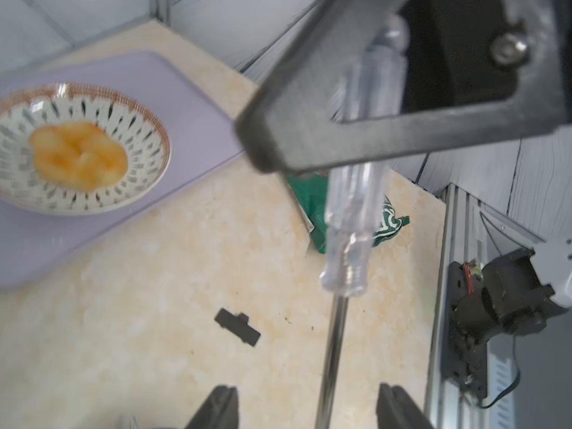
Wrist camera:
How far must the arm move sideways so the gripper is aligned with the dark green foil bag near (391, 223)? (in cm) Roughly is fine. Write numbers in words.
right fifteen centimetres
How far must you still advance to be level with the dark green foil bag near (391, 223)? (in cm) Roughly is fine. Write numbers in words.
thirty-eight centimetres
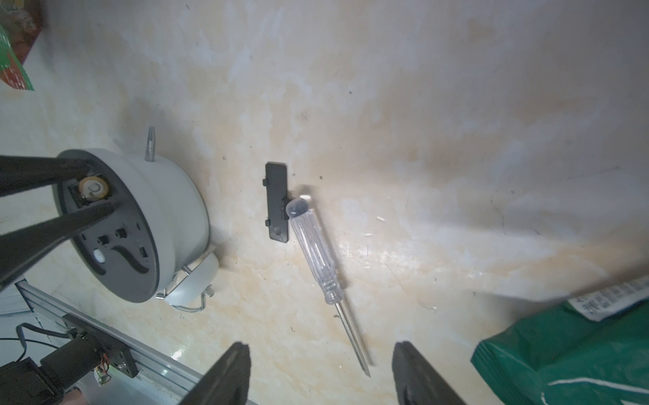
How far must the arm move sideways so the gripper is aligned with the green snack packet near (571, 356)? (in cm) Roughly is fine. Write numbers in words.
right eleven centimetres
